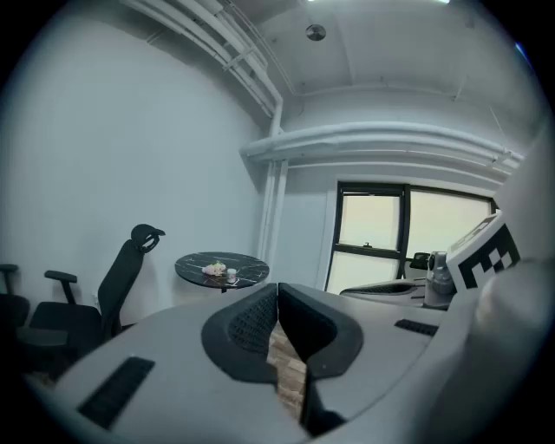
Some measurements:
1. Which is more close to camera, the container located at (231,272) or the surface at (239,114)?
the container located at (231,272)
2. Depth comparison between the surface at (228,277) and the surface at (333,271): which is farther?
the surface at (333,271)
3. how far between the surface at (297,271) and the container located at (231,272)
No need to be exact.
114 cm
